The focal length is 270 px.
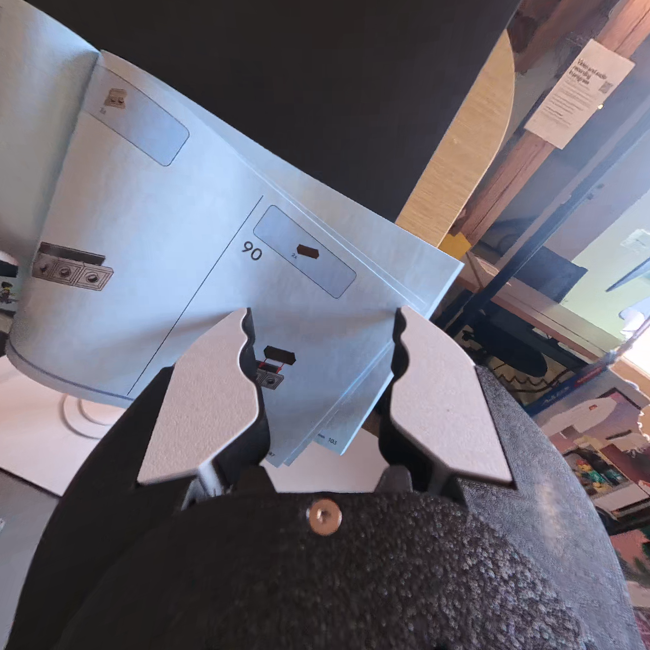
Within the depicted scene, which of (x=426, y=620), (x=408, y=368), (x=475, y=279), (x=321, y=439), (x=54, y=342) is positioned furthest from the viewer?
(x=475, y=279)

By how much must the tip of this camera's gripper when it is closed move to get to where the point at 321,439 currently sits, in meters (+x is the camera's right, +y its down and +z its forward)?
(-0.002, 0.074, 0.012)

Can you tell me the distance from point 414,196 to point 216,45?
102 mm

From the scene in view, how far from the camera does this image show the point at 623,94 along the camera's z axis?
291.1 cm

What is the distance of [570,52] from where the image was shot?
4.190 m

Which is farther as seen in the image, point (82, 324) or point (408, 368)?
point (82, 324)

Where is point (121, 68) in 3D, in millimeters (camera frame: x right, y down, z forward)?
(-80, -101, 107)

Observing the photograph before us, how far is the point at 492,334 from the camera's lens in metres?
1.720

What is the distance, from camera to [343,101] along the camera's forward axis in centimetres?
11.3

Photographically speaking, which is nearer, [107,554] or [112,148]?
[107,554]

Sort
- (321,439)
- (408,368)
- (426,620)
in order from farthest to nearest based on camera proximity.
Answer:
1. (321,439)
2. (408,368)
3. (426,620)

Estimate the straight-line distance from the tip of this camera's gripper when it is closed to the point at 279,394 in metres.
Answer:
0.052

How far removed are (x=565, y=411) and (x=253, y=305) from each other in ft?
0.774

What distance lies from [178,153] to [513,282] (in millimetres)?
2062

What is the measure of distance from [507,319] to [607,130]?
11.837 ft

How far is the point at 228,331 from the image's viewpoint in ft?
0.348

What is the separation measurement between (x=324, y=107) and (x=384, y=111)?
25mm

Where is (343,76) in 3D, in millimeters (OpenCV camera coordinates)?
(7, -101, 110)

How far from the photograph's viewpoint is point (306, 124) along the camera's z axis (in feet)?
0.382

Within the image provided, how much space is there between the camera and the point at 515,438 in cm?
6.7

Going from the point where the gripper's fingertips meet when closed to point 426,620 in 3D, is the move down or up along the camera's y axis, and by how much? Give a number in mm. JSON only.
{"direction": "down", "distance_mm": 50}

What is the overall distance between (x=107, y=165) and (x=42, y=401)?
0.867ft

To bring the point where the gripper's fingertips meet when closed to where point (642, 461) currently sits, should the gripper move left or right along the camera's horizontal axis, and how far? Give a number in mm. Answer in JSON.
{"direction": "right", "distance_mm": 203}

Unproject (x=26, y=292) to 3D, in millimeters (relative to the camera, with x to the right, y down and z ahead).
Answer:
(-123, -13, 113)

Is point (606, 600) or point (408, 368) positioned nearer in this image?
point (606, 600)

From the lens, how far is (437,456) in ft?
0.207

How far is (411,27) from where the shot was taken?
0.104 meters
